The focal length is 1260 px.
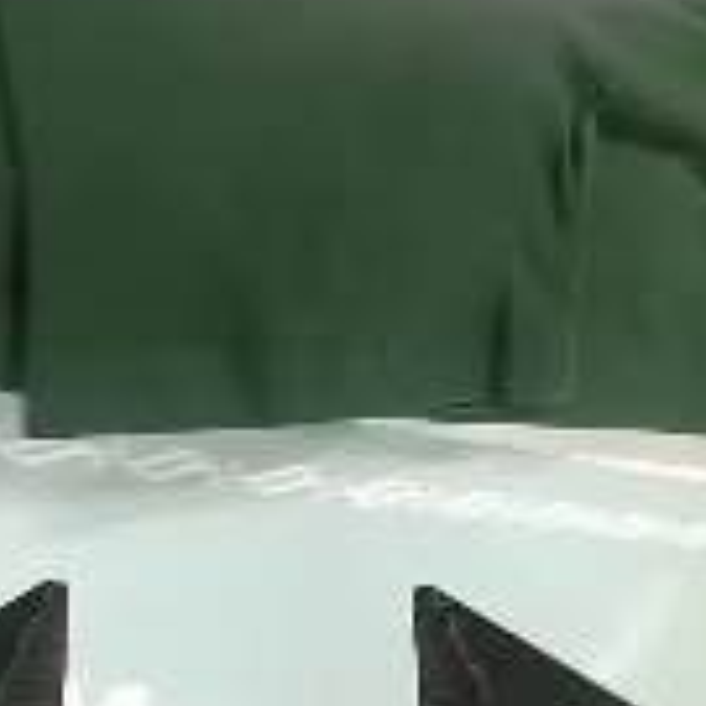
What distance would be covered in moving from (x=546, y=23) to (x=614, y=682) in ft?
0.677

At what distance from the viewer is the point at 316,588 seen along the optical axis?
1.104 feet

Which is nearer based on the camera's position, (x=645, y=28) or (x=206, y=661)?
(x=206, y=661)

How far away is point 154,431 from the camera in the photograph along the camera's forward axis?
0.308 meters

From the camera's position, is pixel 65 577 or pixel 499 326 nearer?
pixel 65 577

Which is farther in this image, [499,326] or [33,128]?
[499,326]

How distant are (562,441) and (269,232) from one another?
0.403ft

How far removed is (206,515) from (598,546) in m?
0.144

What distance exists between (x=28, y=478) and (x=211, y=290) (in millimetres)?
67

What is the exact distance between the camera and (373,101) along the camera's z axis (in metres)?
0.350

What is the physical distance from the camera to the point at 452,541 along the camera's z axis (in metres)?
0.365

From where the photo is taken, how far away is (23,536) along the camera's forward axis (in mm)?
288

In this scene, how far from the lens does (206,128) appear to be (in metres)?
0.319

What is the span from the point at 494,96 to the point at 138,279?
128mm

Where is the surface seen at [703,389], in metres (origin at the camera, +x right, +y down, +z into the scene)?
(0.117, 0.013, 0.429)

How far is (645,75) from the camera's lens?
0.408m

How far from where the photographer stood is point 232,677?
320 millimetres

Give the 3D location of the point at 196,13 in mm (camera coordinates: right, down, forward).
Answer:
(-39, -85, 318)

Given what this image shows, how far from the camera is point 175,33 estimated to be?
0.315m

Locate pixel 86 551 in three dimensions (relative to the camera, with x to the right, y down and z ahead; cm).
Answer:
(-6.4, 4.8, 29.7)

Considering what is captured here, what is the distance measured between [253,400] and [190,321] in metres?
0.027
